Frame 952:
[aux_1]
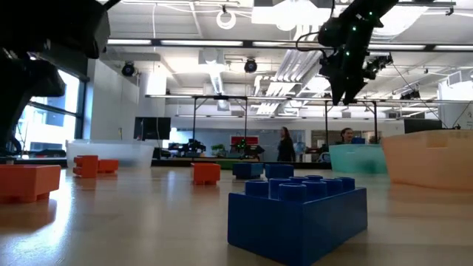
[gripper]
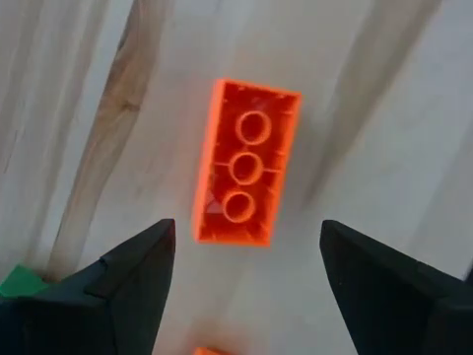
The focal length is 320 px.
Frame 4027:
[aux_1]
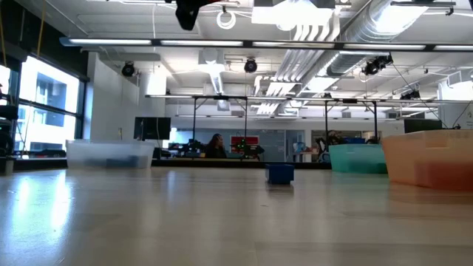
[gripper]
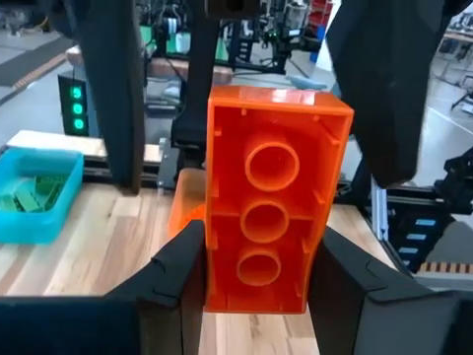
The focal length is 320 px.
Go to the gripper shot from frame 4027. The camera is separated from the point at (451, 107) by 479.4 cm.
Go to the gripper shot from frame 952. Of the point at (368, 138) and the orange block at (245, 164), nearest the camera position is the orange block at (245, 164).
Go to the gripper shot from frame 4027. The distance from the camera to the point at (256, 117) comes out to 8.0 cm.
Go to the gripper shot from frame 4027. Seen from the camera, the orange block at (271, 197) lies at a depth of 8.5 cm.
